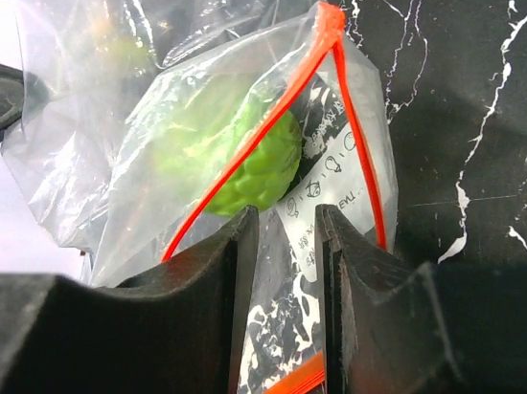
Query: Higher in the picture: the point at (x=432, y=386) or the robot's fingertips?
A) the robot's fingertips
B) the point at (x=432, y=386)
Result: A) the robot's fingertips
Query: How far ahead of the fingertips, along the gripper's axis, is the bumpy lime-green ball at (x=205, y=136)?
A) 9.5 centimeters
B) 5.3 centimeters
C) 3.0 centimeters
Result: C) 3.0 centimeters
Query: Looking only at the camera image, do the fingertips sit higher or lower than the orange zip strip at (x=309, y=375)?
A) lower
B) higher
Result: B) higher
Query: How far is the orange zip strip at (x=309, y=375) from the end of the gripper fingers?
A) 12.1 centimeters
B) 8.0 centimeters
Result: B) 8.0 centimeters
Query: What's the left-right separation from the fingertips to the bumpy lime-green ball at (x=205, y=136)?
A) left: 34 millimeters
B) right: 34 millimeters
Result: A) left: 34 millimeters
